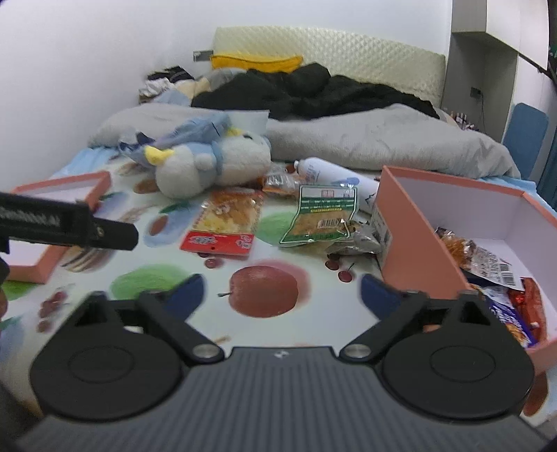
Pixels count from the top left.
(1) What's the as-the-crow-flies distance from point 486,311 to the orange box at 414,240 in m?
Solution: A straight line from point 486,311 to the orange box at 414,240 would be 0.183 meters long.
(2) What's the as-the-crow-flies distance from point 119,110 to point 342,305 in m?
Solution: A straight line from point 119,110 to point 342,305 would be 1.735 meters long.
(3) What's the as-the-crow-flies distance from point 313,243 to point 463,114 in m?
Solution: A straight line from point 313,243 to point 463,114 would be 2.148 meters long.
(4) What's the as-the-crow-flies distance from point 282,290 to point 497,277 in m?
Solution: A straight line from point 282,290 to point 497,277 would be 0.324 meters long.
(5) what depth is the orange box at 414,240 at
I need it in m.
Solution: Measured from the camera, the orange box at 414,240 is 0.234 meters away.
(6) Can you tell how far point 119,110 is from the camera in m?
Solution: Point 119,110 appears at a camera distance of 1.337 meters.
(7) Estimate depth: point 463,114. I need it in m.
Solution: From where the picture was taken, point 463,114 is about 1.652 meters away.
